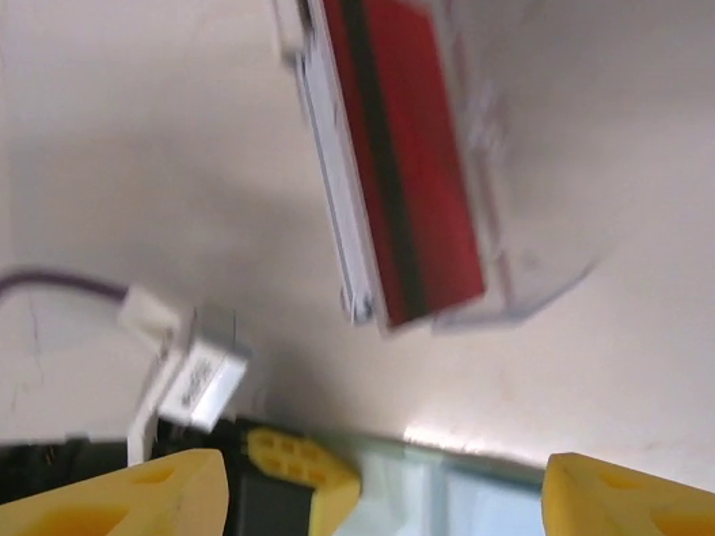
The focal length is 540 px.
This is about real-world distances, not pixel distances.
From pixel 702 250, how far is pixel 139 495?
0.191m

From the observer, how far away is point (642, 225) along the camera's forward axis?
192mm

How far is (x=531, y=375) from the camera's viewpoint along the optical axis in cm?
22.1

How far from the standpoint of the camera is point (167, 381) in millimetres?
207

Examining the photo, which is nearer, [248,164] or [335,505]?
[335,505]

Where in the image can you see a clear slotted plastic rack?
(529, 258)

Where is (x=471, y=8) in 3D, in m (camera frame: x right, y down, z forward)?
(0.047, -0.106, 0.219)

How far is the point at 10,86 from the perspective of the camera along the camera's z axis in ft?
1.376

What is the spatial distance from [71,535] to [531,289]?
18.5cm

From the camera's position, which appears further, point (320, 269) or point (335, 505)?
point (320, 269)

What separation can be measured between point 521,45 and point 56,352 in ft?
1.331

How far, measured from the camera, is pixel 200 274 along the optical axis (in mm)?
325

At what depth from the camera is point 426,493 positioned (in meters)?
0.254

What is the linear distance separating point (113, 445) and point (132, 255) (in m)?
0.155

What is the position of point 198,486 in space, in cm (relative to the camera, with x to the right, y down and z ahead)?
(-2.4, 3.4, 8.1)

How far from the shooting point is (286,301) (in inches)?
11.43

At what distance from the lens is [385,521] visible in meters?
0.268
